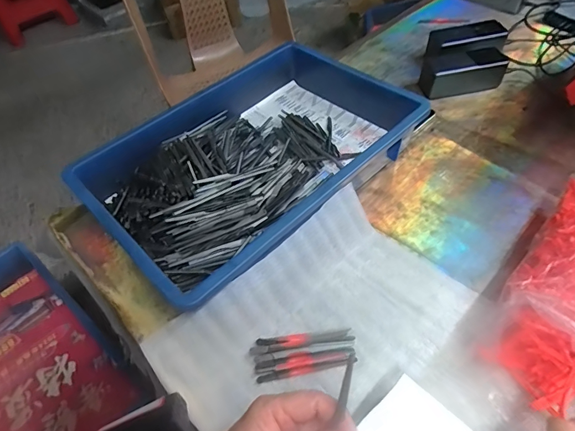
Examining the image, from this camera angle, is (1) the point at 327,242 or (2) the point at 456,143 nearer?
(1) the point at 327,242

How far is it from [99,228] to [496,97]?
0.655 meters

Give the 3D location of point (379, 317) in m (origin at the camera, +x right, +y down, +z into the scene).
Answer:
(0.101, 0.111, 0.429)

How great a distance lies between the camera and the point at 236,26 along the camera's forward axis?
1812mm

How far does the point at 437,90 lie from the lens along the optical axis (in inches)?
25.84

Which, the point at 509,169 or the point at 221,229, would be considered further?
the point at 509,169

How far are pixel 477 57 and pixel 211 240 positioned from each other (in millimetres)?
551

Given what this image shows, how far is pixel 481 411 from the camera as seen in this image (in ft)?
1.214

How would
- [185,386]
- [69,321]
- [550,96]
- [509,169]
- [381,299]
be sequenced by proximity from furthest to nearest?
[69,321]
[550,96]
[509,169]
[381,299]
[185,386]

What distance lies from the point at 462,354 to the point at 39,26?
2.405m

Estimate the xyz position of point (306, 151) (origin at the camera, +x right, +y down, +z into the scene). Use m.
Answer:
(0.028, -0.095, 0.580)

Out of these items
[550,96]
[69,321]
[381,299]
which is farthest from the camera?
[69,321]

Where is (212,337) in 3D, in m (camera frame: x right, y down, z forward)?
(-0.079, 0.128, 0.411)

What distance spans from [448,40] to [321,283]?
0.493 m

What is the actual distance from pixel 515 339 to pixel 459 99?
430mm

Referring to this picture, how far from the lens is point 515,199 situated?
52.5 cm

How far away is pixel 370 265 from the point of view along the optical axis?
0.473m

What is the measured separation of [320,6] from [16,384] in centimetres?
203.3

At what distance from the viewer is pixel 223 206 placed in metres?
0.464

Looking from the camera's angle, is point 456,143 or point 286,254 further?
point 456,143

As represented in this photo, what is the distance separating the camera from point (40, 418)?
23.56 inches

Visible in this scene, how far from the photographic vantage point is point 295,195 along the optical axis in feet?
1.593

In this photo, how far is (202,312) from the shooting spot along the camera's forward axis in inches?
16.24
